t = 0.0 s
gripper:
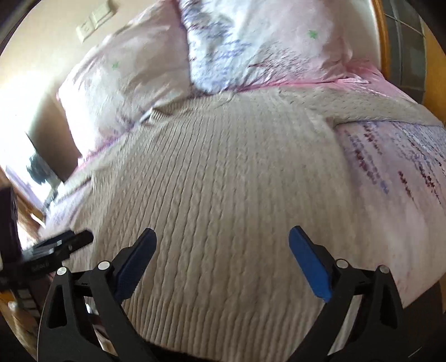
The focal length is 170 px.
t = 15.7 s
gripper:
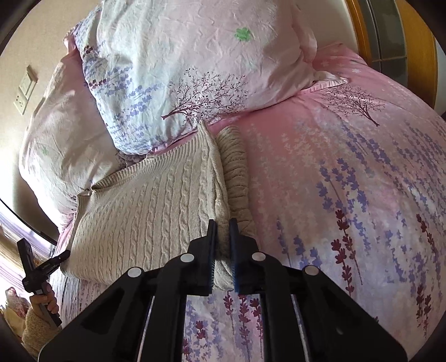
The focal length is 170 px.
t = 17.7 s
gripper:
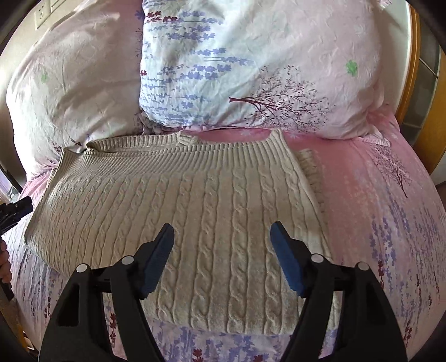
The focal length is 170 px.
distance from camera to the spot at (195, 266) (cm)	12.7
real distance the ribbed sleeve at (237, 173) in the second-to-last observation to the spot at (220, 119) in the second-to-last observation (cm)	14.1
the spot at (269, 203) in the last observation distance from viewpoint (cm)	15.7
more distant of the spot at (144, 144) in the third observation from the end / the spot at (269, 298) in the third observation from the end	spot at (144, 144) in the third observation from the end
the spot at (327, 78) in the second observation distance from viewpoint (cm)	23.3
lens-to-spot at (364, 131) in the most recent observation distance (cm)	22.8
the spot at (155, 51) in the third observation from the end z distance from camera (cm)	31.2
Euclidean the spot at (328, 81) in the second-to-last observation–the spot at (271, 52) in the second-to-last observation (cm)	12.4
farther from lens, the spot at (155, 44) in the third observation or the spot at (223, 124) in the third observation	spot at (223, 124) in the third observation
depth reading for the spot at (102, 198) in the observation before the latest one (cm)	31.5
